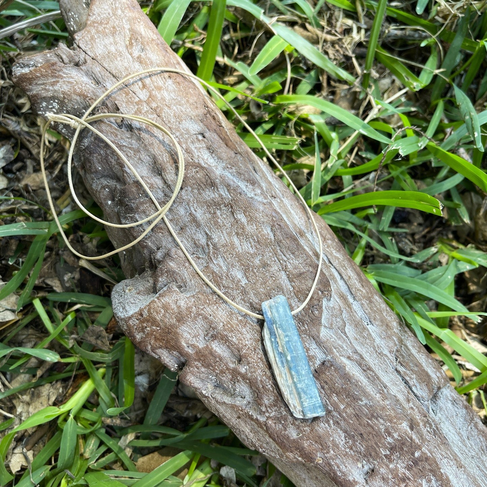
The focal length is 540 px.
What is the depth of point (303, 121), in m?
0.315
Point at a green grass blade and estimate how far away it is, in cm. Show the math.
Location: (387, 201)
Opposite edges: (318, 210), (437, 201)
Span in pixels = √((437 - 318)² + (210 - 201)²) = 119 px
Actual span ≈ 6.2 cm
Depth = focal length · actual span / span in pixels = 540 · 6.2 / 119 = 28.1 cm
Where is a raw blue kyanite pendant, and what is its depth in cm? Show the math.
Location: (290, 360)
Opposite edges: (270, 299), (308, 417)
Span in pixels = √((308 - 270)² + (417 - 299)²) = 124 px
Actual span ≈ 5.2 cm
Depth = focal length · actual span / span in pixels = 540 · 5.2 / 124 = 22.6 cm
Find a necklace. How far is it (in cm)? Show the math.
Location: (273, 308)
Opposite edges: (88, 109), (322, 413)
Span in pixels = √((322 - 88)² + (413 - 109)²) = 384 px
Actual span ≈ 16.2 cm
Depth = focal length · actual span / span in pixels = 540 · 16.2 / 384 = 22.8 cm
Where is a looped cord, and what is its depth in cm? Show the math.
Location: (160, 210)
Opposite edges: (48, 114), (316, 280)
Span in pixels = √((316 - 48)² + (280 - 114)²) = 315 px
Actual span ≈ 14.2 cm
Depth = focal length · actual span / span in pixels = 540 · 14.2 / 315 = 24.3 cm
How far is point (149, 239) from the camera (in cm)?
23.7
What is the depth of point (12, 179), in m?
0.297
